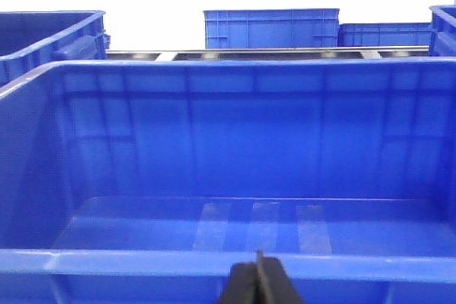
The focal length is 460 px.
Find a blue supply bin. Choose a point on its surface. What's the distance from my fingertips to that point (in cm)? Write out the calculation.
Where the fingertips would meet: at (260, 295), depth ≈ 11.7 cm
Blue supply bin: at (230, 29), depth ≈ 144.9 cm
Forward = object depth − fingertip depth = 144.9 − 11.7 = 133.2 cm
Right of the fingertips ≈ -5.8 cm
Down from the fingertips ≈ -46.9 cm
Total distance = √(forward² + right² + down²) = √(133.2² + (-5.8)² + (-46.9)²) = 141.3 cm
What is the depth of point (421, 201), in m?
0.514
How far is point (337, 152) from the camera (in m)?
0.495
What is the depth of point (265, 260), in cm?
11.3
